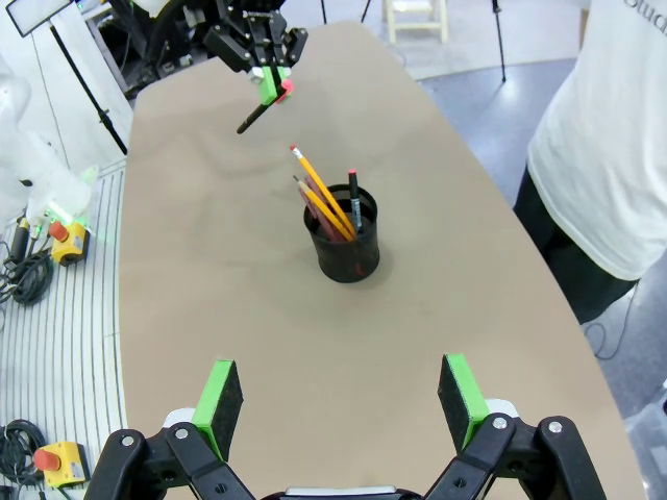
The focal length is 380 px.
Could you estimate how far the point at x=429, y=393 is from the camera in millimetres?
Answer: ~400 mm
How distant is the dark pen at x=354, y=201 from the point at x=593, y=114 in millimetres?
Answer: ~376 mm
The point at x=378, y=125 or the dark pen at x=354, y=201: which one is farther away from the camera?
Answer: the point at x=378, y=125
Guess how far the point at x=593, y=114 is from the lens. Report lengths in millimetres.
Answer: ~422 mm
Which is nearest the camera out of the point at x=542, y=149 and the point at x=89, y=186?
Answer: the point at x=542, y=149
